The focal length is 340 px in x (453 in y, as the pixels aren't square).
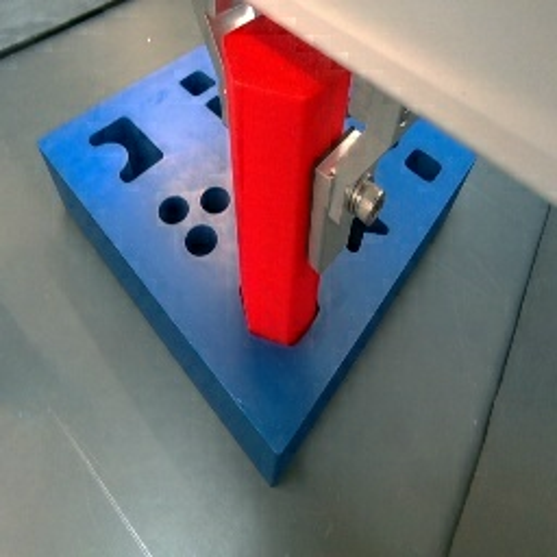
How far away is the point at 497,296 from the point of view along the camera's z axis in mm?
256

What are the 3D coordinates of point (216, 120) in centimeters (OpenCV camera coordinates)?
(-4.1, -8.8, 25.1)

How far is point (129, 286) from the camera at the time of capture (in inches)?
8.57

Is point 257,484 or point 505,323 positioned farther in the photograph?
point 505,323

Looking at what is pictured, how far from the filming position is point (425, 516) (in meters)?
0.18

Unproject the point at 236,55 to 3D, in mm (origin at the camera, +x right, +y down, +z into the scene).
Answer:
(-11, -53, 107)

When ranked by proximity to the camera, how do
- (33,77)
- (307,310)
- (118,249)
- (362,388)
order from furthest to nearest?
(33,77) → (362,388) → (118,249) → (307,310)

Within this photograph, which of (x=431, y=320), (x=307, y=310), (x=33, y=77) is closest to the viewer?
(x=307, y=310)

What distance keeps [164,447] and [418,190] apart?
0.21 metres

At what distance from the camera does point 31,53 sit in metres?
0.37

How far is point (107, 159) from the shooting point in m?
0.23

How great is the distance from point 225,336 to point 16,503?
0.426 ft

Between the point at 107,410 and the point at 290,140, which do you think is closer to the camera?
the point at 290,140

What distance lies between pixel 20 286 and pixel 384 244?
249 mm

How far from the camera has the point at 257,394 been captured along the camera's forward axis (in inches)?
6.34

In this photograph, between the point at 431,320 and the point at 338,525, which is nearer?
the point at 338,525

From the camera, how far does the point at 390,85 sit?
7.4 cm

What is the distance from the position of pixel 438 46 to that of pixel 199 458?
18.4 cm

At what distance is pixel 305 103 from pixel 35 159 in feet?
0.97

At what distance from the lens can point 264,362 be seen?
169 millimetres

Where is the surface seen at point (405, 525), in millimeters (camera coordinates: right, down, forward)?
(73, 101, 183)

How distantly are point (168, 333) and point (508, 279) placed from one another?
256 millimetres

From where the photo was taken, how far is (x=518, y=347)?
0.23m
